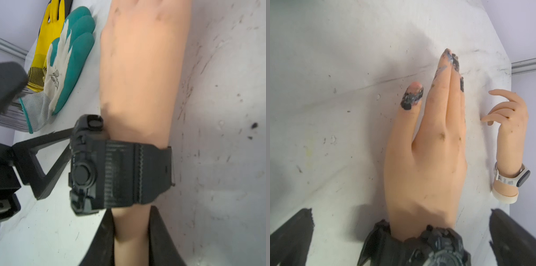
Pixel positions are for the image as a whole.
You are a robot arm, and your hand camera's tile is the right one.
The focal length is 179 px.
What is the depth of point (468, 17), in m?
0.330
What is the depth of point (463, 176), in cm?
15.8
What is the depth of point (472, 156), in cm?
32.3
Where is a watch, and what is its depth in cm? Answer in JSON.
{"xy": [427, 256], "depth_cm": 11.5}
